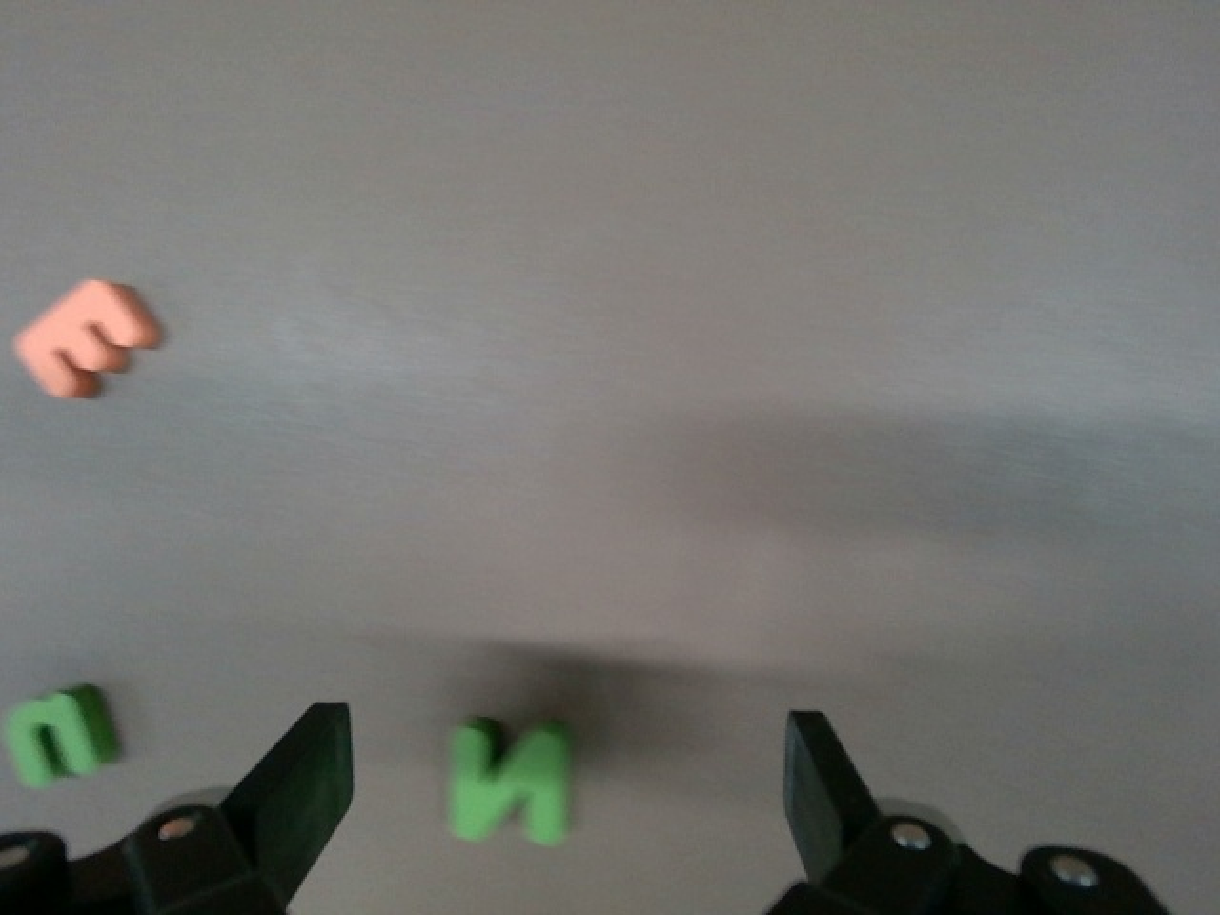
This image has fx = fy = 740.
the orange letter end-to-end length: 1.4 in
